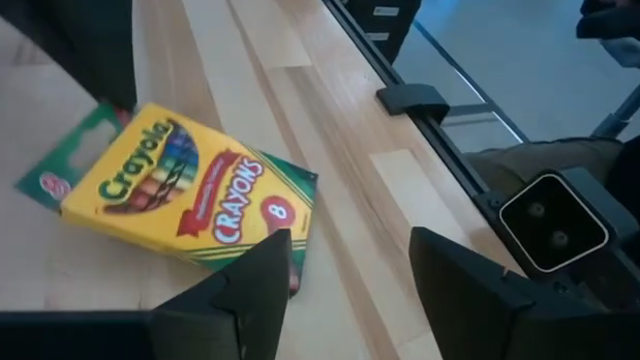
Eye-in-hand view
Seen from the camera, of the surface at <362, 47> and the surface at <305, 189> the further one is the surface at <362, 47>.
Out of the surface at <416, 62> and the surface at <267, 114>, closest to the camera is the surface at <267, 114>.
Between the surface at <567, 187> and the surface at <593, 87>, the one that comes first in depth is the surface at <567, 187>.
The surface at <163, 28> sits 10.5 in from the camera.
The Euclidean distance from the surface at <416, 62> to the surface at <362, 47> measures 74.2 in.
